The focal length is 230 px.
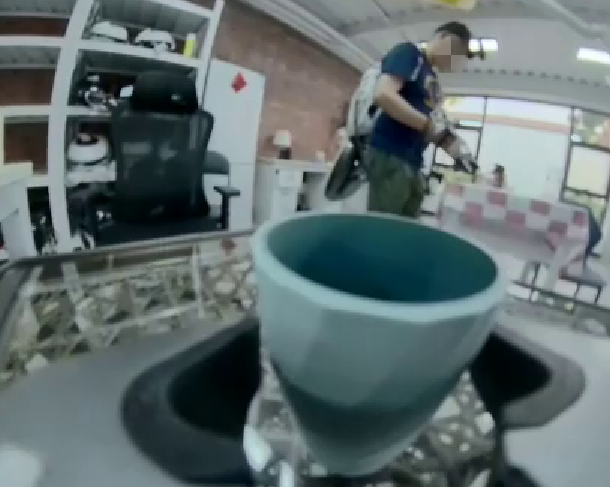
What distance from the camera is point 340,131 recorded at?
3.14 m

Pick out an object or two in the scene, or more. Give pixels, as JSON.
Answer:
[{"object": "cup", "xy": [373, 327]}]

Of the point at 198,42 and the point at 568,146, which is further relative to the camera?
the point at 568,146

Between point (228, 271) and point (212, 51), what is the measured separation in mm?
2634

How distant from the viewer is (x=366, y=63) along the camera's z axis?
2.82 meters

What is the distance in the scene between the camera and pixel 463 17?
1.25 m

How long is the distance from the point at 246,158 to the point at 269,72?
4.282ft

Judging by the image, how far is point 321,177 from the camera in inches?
115.62

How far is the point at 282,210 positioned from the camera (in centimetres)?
250.8

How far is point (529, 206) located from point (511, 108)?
388.2 centimetres

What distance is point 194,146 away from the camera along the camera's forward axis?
1087mm

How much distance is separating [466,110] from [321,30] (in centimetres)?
298.1

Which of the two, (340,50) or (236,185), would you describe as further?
(340,50)

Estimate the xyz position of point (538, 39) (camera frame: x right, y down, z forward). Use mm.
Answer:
(2672, -2465, 1063)

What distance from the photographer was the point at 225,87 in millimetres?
1603

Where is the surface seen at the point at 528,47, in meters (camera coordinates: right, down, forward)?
(2.744, -2.548, 1.287)

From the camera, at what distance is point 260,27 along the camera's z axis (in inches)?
77.56
